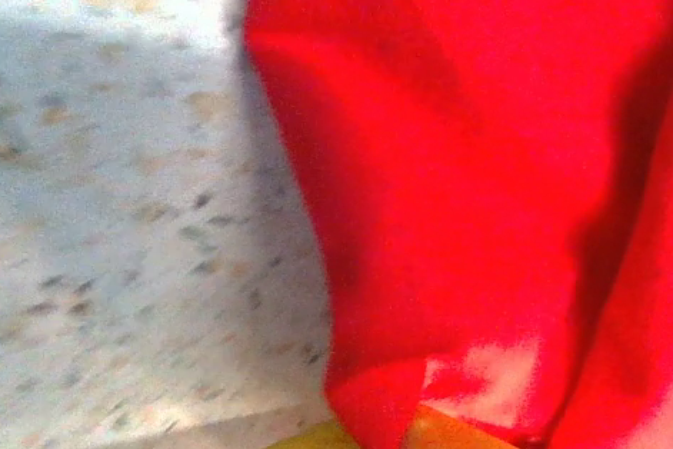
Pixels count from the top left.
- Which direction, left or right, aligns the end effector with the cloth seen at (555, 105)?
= right
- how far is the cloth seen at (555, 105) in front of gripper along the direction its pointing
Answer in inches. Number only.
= 0.4
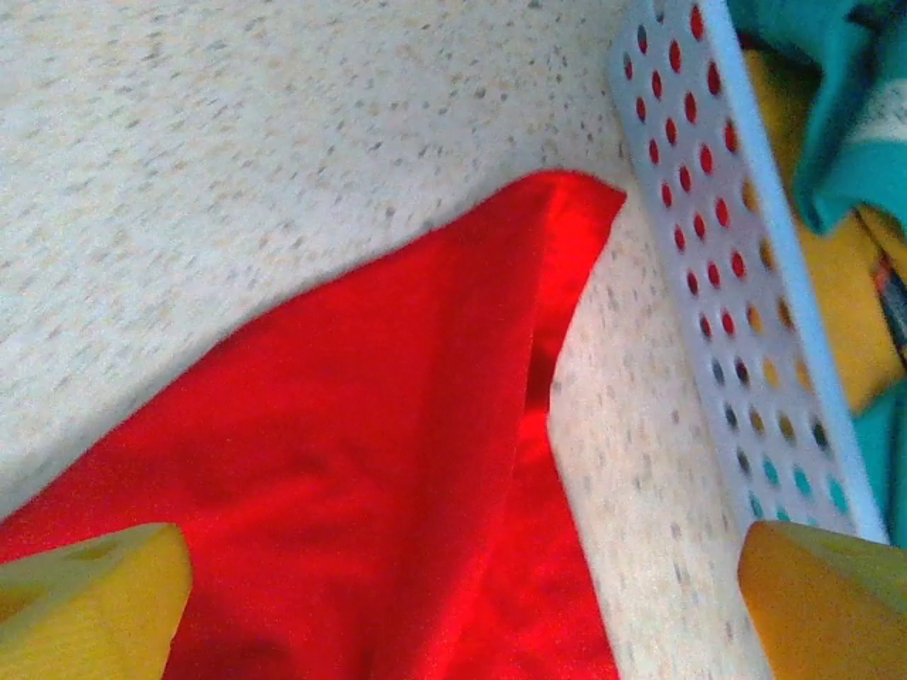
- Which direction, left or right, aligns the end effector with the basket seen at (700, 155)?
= right
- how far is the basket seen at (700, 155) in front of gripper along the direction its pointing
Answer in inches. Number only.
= 3.4
